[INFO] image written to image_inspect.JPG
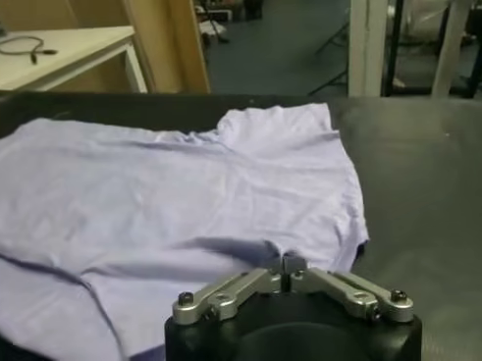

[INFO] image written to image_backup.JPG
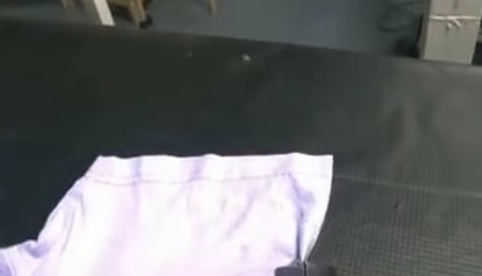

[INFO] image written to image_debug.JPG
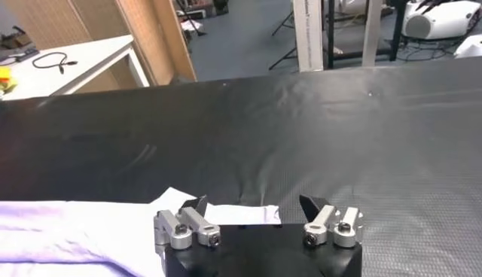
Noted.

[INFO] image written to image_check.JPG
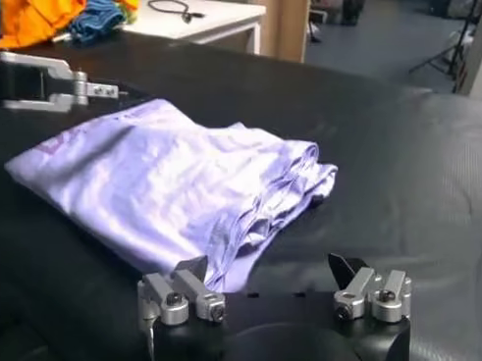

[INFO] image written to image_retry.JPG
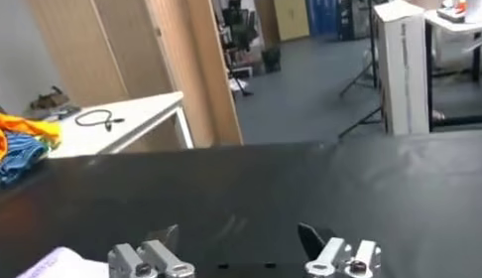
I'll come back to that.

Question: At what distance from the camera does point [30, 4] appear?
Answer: Roughly 89.7 inches.

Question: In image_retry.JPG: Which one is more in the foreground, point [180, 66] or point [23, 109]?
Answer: Point [180, 66].

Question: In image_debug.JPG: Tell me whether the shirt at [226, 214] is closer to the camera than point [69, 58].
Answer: Yes.

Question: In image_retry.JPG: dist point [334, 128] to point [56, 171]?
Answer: Roughly 87.0 inches.

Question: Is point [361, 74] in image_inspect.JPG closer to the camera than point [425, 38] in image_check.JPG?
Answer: Yes.

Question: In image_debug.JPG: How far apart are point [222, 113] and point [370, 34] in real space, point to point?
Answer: Roughly 44.6 inches.

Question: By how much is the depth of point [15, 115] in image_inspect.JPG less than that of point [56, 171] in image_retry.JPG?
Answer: 6.3 inches.

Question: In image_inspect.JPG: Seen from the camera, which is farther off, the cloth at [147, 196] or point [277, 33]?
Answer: Point [277, 33].

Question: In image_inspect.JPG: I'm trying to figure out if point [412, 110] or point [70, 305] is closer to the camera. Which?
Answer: Point [70, 305].

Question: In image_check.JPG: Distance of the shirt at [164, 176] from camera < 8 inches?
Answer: No.

